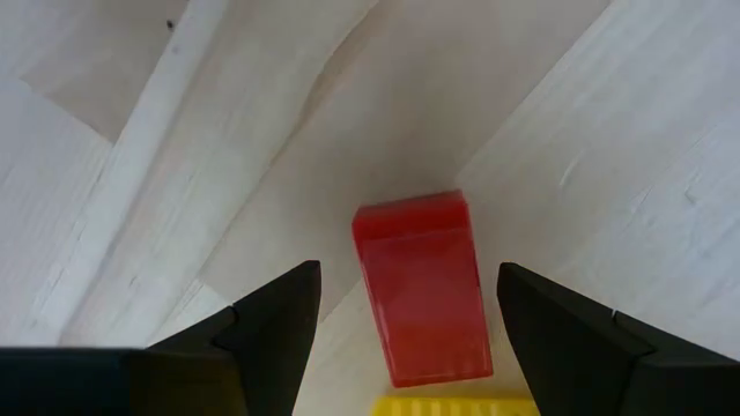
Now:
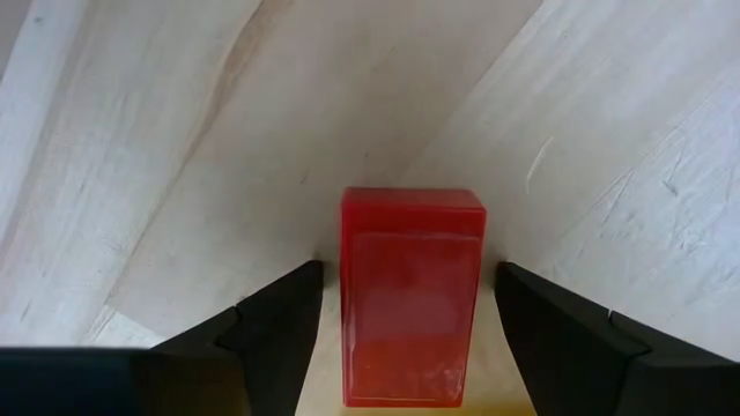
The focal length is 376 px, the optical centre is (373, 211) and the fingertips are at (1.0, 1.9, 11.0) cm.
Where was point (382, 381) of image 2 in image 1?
[418, 363]
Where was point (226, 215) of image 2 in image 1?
[298, 209]
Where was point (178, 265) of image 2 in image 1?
[257, 247]
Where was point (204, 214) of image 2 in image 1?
[281, 207]
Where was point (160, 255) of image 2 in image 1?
[244, 239]
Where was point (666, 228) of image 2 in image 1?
[684, 233]
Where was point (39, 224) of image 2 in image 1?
[153, 208]
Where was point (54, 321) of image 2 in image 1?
[155, 289]
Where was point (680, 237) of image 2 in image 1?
[697, 242]
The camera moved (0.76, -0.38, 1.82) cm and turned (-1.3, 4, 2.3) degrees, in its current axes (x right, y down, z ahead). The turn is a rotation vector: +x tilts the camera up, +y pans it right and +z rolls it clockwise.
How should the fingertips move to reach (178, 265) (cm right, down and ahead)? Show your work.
Same point in image 1: (257, 247)
Lens distortion: small
Corrected for the turn = (257, 247) rotated by (1.3, -4, -2.3) degrees = (229, 244)
Disparity in x = 229 - 178 = 51 px
Pixels from centre = 229 - 373 = -144 px
Depth = (focal length * move right - pixels from centre * move ahead) / disparity = (376 * 0.76 - (-144) * 1.82) / 51 = (285.76 - (-262.08)) / 51 = 547.84 / 51 = 10.7 cm
Right of the camera = (x - centre x) * depth / focal length = (178 - 373) * 10.7 / 376 = -5.5 cm
Down from the camera = (y - centre y) * depth / focal length = (265 - 211) * 10.7 / 376 = 1.5 cm
Offset = (right, down, depth) - fingertips = (-5.5, 1.5, 10.7) - (1.0, 1.9, 11.0) = (-6.5, -0.4, -0.3) cm
Would closing now pinch that exact spot? no
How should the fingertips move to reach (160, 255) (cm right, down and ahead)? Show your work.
Same point in image 1: (244, 239)
Lens distortion: small
Corrected for the turn = (244, 239) rotated by (1.3, -4, -2.3) degrees = (215, 237)
Disparity in x = 215 - 160 = 55 px
Pixels from centre = 215 - 373 = -158 px
Depth = (focal length * move right - pixels from centre * move ahead) / disparity = (376 * 0.76 - (-158) * 1.82) / 55 = (285.76 - (-287.56)) / 55 = 573.32 / 55 = 10.4 cm
Right of the camera = (x - centre x) * depth / focal length = (160 - 373) * 10.4 / 376 = -5.9 cm
Down from the camera = (y - centre y) * depth / focal length = (255 - 211) * 10.4 / 376 = 1.2 cm
Offset = (right, down, depth) - fingertips = (-5.9, 1.2, 10.4) - (1.0, 1.9, 11.0) = (-6.9, -0.7, -0.6) cm
Would closing now pinch that exact spot? no
